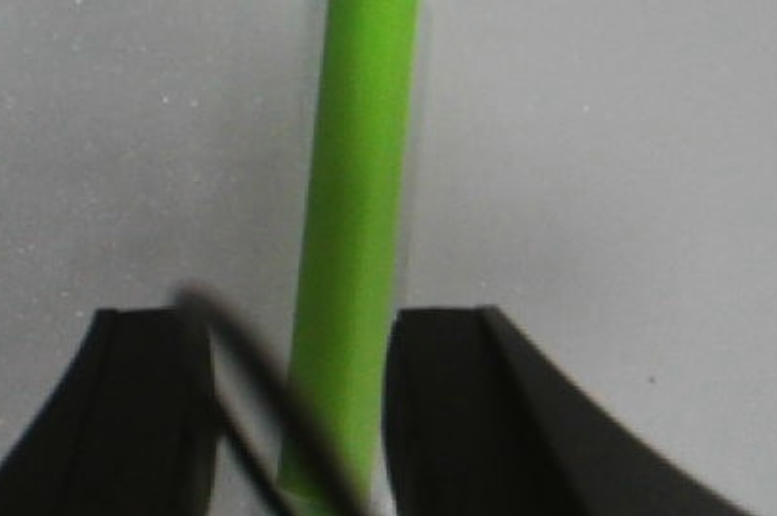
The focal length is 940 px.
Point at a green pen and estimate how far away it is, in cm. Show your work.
Position in the image: (345, 295)
Edge pixels: (306, 196), (398, 206)
Apparent size = sqrt((398 - 306)^2 + (206 - 196)^2) = 93 px
Real size: about 1.5 cm
Depth = focal length * real size / apparent size = 940 * 1.5 / 93 = 15.2 cm
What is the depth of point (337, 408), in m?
0.15
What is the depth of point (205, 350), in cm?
10.5
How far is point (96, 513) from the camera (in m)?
0.08
